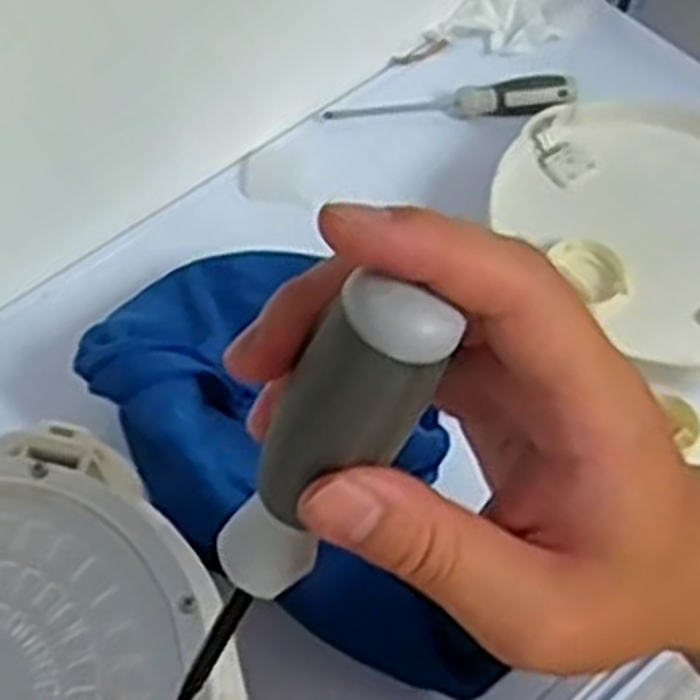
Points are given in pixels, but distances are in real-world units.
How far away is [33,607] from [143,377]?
19.2cm

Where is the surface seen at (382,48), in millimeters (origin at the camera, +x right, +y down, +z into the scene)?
(26, -237, 855)

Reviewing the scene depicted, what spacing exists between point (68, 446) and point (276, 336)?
0.763 feet

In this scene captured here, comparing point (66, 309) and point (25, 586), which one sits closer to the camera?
point (25, 586)

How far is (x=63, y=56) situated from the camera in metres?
0.733

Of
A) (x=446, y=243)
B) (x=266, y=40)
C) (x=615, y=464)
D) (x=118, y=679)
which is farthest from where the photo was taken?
(x=266, y=40)

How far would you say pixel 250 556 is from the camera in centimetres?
30.6

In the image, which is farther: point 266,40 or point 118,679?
point 266,40

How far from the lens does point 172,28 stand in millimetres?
744

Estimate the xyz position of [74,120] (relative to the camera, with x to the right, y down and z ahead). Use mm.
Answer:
(-194, -162, 752)

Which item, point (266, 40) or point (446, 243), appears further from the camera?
point (266, 40)

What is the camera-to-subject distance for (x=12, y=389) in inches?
27.11

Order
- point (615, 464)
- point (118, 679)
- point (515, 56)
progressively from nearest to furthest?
point (615, 464) → point (118, 679) → point (515, 56)

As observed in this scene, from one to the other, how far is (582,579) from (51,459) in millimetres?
271

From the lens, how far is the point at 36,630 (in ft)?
1.397

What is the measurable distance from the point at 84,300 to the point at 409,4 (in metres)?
0.355

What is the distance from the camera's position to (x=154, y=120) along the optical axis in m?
0.772

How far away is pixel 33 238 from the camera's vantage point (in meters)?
0.765

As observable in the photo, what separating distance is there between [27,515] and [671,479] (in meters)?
0.275

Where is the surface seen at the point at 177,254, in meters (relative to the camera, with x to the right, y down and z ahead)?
(-0.121, -0.066, 0.761)

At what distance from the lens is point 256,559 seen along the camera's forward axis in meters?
0.305

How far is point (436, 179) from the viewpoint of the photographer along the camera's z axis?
32.40 inches

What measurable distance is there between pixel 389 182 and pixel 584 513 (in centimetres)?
57.6
